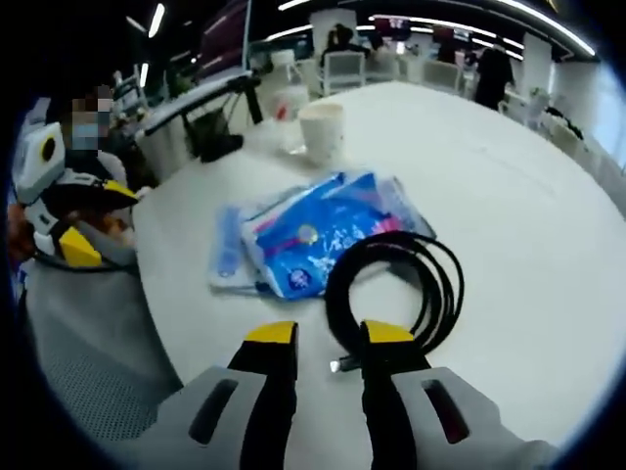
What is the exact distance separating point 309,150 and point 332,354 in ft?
0.819

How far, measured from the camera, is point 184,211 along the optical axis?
0.268m

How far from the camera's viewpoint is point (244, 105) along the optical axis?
4.732ft

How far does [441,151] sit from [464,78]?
2416mm

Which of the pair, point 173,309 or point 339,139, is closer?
point 173,309

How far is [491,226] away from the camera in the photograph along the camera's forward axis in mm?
191

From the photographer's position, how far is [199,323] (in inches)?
6.07

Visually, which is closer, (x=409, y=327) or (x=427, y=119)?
(x=409, y=327)

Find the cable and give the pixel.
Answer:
[396, 289]

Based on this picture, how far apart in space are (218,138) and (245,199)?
0.719ft

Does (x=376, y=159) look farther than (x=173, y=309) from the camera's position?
Yes

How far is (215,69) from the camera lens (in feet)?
1.247

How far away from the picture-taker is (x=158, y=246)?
225mm

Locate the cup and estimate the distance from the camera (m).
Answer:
[323,130], 0.241 m

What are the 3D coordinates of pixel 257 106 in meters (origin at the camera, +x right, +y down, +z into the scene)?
(-0.200, -0.380, 0.540)

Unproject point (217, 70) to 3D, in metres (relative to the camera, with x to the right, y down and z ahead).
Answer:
(-0.277, -0.421, 0.375)

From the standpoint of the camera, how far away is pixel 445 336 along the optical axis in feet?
0.387

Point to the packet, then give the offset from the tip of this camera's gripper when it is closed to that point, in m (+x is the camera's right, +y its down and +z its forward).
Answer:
(313, 233), offset (-0.019, -0.052, 0.054)

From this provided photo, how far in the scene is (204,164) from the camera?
1.193ft

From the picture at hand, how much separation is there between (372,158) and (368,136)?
0.274ft
